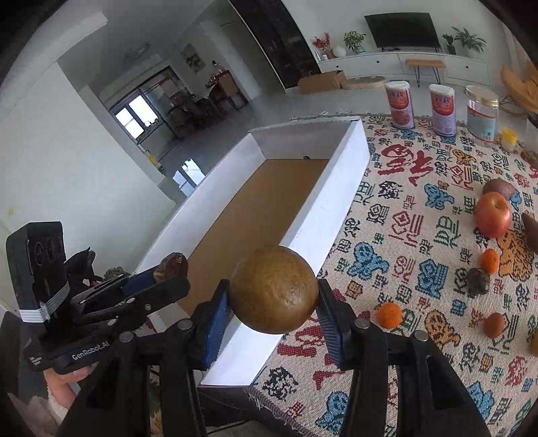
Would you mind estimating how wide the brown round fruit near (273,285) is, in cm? 4.5 cm
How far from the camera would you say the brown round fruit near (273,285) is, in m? 0.095 m
